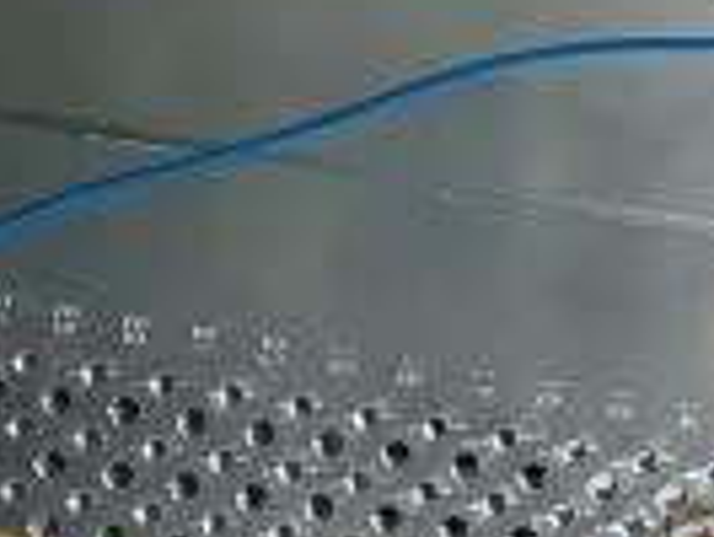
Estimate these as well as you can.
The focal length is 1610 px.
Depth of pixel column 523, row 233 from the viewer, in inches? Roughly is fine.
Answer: 18 in
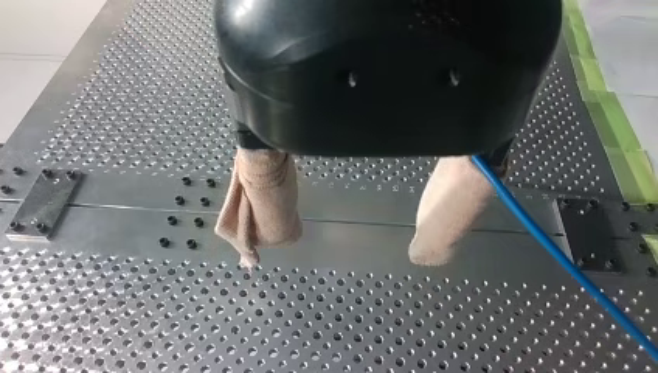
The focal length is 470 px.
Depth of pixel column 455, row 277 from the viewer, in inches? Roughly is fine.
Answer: 20 in
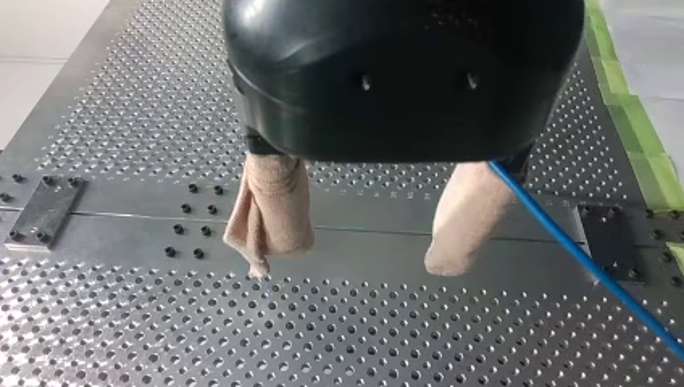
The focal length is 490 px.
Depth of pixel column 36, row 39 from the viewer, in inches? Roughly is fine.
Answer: 69 in
